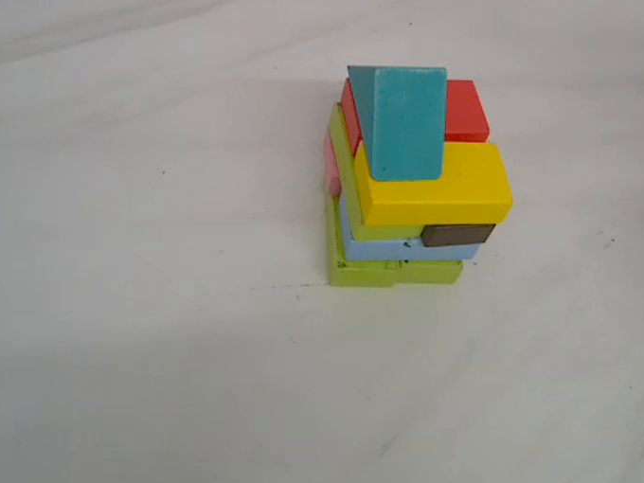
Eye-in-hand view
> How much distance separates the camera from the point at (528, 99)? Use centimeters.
about 37.3 cm
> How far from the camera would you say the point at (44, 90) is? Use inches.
about 12.8 in
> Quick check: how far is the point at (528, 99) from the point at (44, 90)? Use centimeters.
about 26.3 cm
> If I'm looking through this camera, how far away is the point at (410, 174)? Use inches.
about 9.8 in
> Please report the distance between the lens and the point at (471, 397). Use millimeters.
about 273 mm
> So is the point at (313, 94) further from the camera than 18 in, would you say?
no
